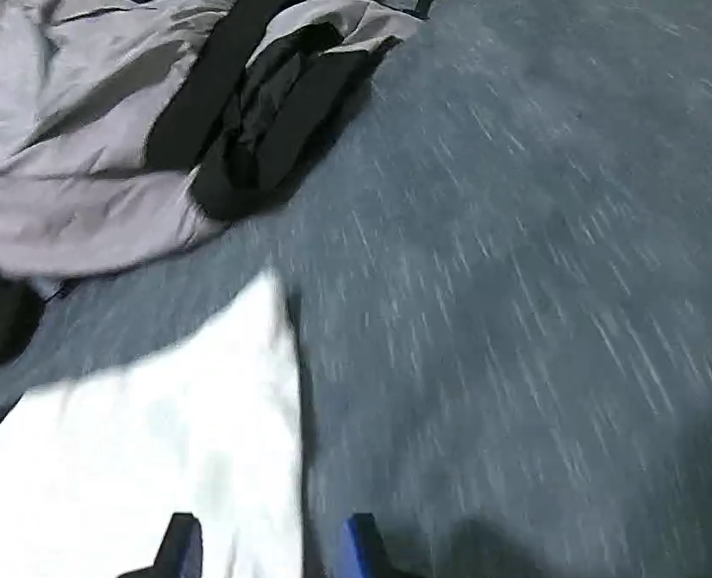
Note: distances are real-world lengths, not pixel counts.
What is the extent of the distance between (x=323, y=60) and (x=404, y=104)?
73 millimetres

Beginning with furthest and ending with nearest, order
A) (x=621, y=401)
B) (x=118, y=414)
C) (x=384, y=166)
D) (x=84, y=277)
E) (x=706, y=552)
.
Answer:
1. (x=84, y=277)
2. (x=384, y=166)
3. (x=118, y=414)
4. (x=621, y=401)
5. (x=706, y=552)

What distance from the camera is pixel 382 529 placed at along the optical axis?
16.3 centimetres

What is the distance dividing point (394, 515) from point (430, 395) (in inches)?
1.75

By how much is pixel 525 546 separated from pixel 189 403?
16.0cm

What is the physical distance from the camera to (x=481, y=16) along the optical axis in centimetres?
32.3

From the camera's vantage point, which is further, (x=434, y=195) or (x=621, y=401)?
(x=434, y=195)

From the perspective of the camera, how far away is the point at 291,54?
0.342 m

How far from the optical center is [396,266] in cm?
23.1

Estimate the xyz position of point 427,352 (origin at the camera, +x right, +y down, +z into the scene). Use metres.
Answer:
(0.027, 0.023, 0.198)

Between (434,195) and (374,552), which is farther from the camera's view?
(434,195)

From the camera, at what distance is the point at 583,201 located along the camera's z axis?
204mm

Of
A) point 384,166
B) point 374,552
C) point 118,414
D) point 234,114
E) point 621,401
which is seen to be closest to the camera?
point 374,552

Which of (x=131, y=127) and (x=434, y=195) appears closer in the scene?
(x=434, y=195)

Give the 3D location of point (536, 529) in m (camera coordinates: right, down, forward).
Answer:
(0.057, 0.069, 0.142)

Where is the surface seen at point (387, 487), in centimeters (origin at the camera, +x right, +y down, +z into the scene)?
(1.2, 6.7, 17.2)

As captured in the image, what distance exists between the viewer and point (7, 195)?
0.352 metres

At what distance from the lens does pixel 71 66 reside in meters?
0.363

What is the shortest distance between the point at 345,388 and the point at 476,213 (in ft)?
0.312

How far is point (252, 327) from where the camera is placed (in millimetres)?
240

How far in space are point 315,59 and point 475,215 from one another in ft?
0.607

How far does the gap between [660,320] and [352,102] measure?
23.7 centimetres

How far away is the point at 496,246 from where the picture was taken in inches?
8.33
